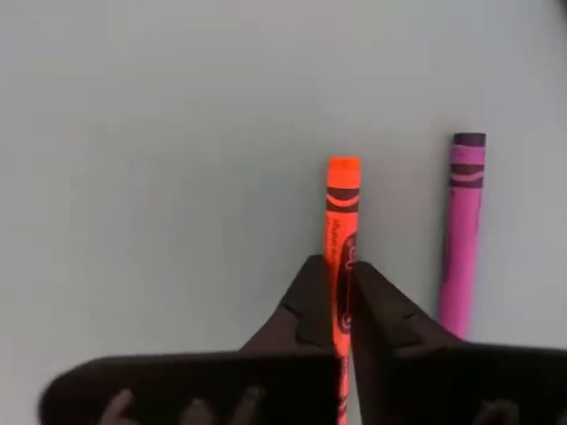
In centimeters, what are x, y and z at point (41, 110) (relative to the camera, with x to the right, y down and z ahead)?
(-6.0, -2.5, 9.8)

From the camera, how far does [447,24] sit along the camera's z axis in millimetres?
94

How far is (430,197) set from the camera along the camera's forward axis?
10.4 cm

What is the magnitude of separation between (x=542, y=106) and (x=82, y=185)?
0.403 feet

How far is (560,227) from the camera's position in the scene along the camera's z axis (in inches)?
4.20

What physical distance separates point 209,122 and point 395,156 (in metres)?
0.049

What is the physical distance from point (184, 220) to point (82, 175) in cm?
2.8

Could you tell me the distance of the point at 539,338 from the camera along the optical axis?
0.114 metres

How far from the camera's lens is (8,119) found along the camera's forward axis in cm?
9.8

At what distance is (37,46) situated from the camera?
92 mm

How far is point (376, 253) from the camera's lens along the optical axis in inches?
4.27

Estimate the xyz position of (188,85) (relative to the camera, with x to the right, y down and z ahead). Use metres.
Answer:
(-0.023, -0.031, 0.096)

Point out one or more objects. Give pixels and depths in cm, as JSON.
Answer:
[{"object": "purple crayon", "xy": [462, 224], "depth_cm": 10.3}, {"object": "orange crayon", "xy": [343, 224], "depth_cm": 10.1}]

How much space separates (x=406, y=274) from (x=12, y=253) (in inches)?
4.26

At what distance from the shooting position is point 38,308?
0.107 m
